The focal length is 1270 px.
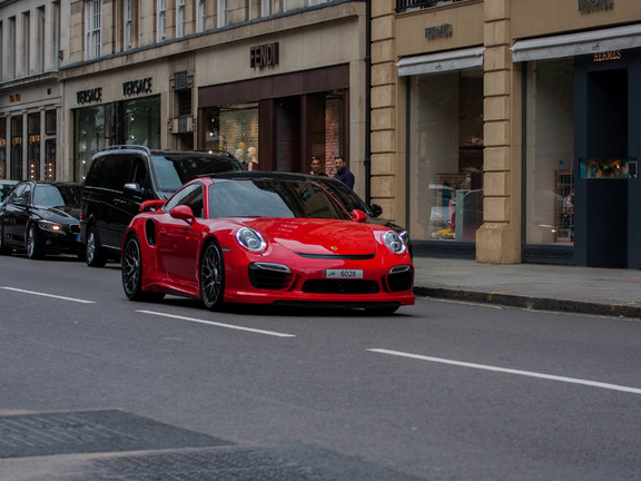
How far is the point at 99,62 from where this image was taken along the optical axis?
41144 millimetres

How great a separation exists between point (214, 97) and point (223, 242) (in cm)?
2161

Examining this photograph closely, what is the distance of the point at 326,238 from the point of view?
12.4 metres

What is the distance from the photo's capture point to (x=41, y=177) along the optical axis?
47340mm

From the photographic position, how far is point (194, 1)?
114 feet

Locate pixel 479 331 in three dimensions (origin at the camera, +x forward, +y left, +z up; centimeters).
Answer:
(1144, -143, -82)

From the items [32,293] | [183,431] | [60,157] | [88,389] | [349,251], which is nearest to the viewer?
[183,431]

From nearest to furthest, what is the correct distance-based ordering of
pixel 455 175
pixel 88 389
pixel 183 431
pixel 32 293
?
1. pixel 183 431
2. pixel 88 389
3. pixel 32 293
4. pixel 455 175

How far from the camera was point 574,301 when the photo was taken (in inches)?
555

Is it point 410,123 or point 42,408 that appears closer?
point 42,408

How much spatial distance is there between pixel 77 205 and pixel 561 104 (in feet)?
34.4

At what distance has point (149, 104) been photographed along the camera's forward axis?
1495 inches

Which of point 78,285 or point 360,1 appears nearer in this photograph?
point 78,285

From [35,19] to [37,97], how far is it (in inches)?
121

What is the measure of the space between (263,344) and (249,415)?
3.17 m

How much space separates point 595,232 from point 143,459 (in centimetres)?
1609

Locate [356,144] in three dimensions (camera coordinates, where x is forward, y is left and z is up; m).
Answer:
(26.81, -0.76, 2.03)

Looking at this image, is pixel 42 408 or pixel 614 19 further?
pixel 614 19

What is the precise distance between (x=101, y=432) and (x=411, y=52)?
19.7m

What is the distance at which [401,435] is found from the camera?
20.2ft

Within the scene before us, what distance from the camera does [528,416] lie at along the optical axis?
668cm

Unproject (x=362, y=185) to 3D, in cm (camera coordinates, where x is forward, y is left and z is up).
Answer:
(2678, -88, 116)

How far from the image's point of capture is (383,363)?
8757 millimetres
